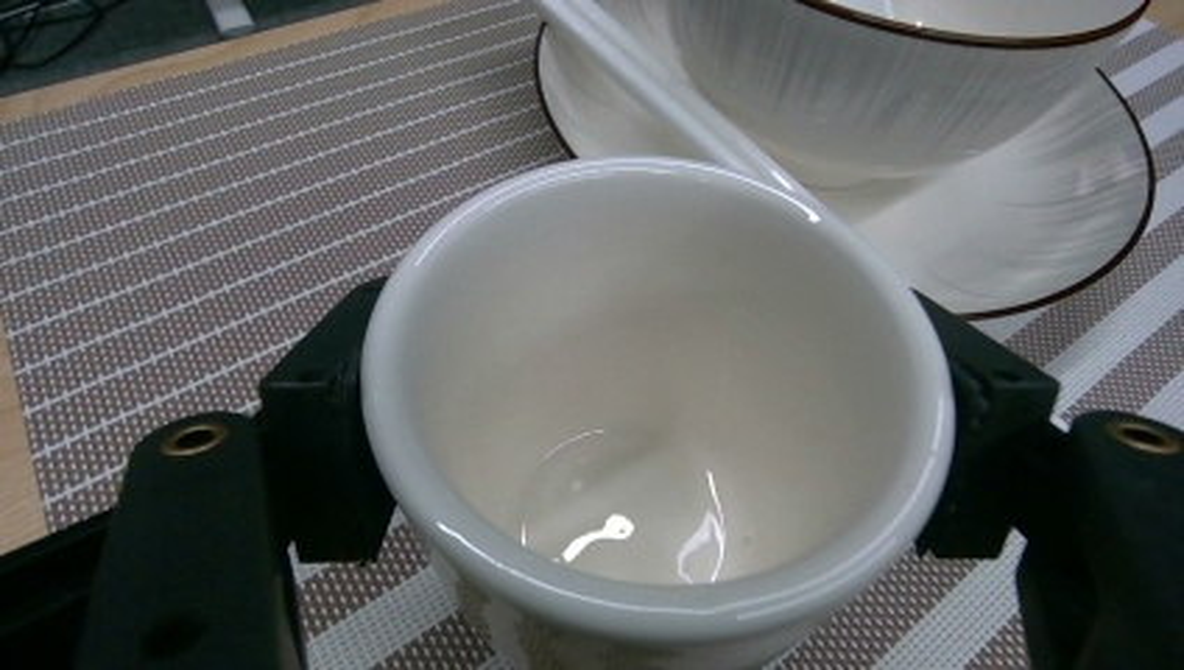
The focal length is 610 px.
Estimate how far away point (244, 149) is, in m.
0.20
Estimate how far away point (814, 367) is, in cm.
9.5
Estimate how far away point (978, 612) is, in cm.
13.3
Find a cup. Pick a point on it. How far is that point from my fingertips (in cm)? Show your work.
Where the fingertips would meet: pixel (619, 309), depth ≈ 10.8 cm
Cup: pixel (660, 406), depth ≈ 12.6 cm
Ahead = object depth − fingertip depth = 12.6 − 10.8 = 1.8 cm
Right of the fingertips ≈ 0.9 cm
Down from the fingertips ≈ 1.9 cm
Total distance = √(ahead² + right² + down²) = √(1.8² + 0.9² + 1.9²) = 2.8 cm
